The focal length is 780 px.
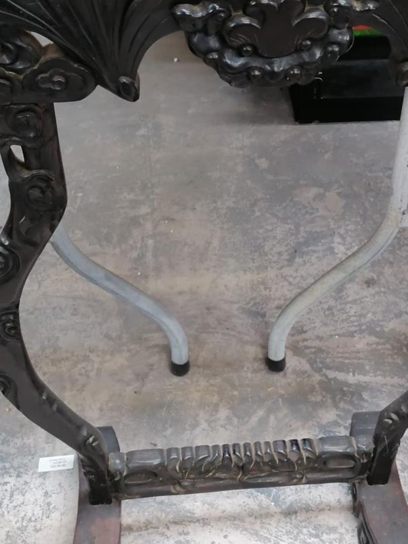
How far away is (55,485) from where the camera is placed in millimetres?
1304

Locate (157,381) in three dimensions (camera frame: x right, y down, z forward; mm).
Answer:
(-85, 201, 1467)

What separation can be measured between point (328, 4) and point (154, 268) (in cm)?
108

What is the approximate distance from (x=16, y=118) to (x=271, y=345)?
80 centimetres

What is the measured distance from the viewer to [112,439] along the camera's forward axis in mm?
1221

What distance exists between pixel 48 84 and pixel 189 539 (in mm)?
780

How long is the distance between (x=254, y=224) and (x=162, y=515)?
30.0 inches

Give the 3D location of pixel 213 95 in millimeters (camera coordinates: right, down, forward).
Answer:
(30, -530, 2298)

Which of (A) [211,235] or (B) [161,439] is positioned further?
(A) [211,235]

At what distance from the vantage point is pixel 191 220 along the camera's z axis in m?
1.83

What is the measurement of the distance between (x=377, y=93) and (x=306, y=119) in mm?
207

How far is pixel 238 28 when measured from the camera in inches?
26.6

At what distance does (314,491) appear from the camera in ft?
4.23

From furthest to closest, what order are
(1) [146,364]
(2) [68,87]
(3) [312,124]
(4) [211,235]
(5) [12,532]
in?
(3) [312,124]
(4) [211,235]
(1) [146,364]
(5) [12,532]
(2) [68,87]

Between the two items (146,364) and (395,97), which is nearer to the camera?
(146,364)

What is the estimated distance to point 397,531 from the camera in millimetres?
1153

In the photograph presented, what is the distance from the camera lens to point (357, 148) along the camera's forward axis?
2.05m

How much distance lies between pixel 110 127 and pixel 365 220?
0.78 m

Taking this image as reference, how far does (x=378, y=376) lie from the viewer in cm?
146

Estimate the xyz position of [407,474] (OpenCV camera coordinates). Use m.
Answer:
(0.34, 0.34, 1.31)

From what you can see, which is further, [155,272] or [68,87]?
[155,272]

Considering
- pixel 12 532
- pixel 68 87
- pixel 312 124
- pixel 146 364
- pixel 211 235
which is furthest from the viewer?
pixel 312 124

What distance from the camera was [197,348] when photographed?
60.4 inches
